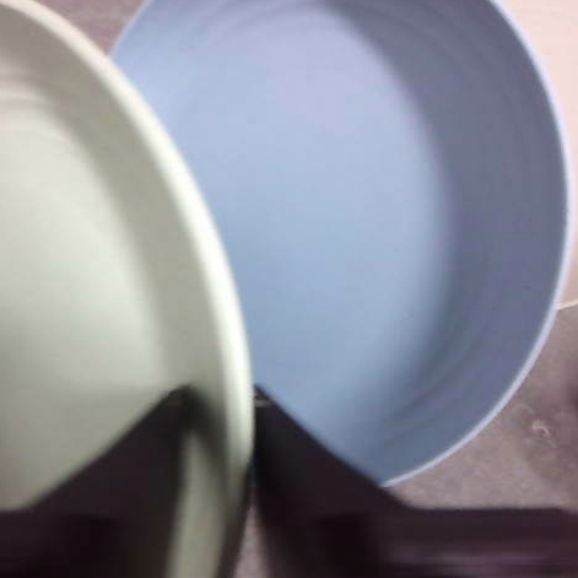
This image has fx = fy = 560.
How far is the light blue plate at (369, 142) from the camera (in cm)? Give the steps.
Physical size ≈ 12.5 cm
Opposite edges: (231, 258), (554, 118)
Size in the image = √((554 − 231)² + (258 − 118)²) = 352 px
Depth = focal length × physical size ÷ size in the image = 560 × 12.5 ÷ 352 = 19.9 cm
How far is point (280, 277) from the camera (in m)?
0.221
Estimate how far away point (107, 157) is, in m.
0.134
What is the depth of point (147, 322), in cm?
13.6
